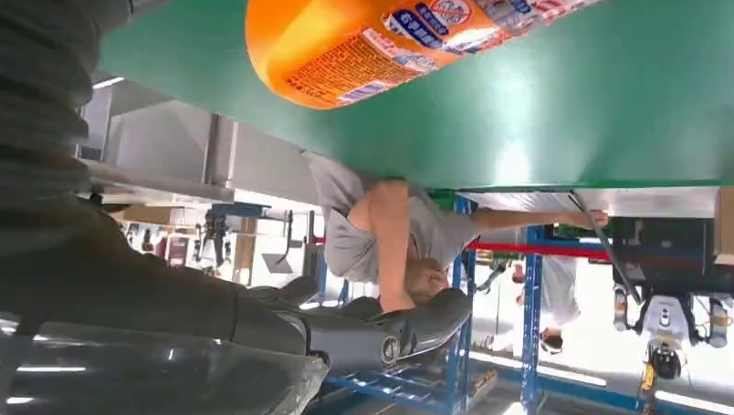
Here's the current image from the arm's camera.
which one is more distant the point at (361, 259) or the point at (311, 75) the point at (361, 259)
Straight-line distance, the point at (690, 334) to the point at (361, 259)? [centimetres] roughly 288.3 cm
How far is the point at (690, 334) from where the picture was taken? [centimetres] roughly 269.8 cm
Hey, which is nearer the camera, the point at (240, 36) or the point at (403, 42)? the point at (403, 42)
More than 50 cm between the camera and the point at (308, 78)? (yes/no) no
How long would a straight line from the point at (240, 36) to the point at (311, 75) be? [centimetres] roughly 14.2 cm
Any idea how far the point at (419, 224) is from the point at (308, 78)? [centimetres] roughly 92.9 cm
